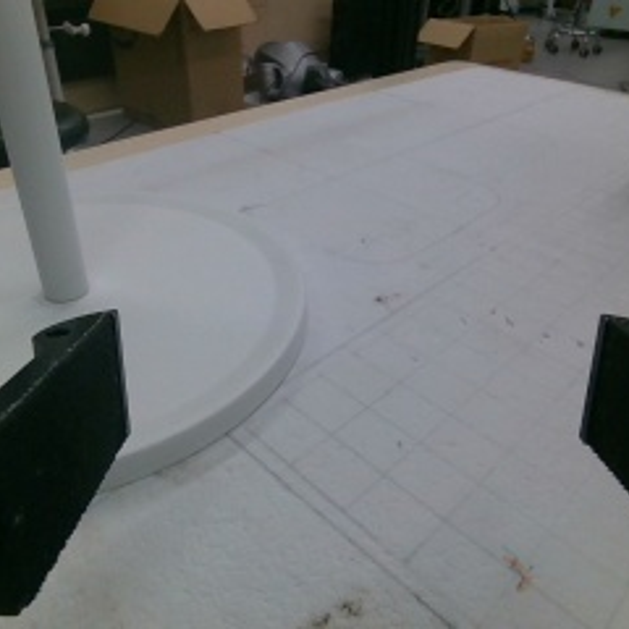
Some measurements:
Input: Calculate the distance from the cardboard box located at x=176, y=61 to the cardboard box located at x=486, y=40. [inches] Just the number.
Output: 59.6
